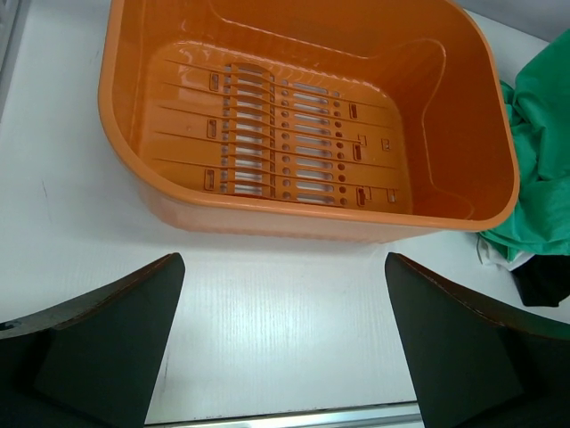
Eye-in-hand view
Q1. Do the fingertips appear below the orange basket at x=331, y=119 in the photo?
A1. yes

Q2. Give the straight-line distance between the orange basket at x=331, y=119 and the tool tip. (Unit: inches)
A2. 14.4

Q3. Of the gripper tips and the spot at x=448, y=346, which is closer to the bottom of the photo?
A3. the spot at x=448, y=346

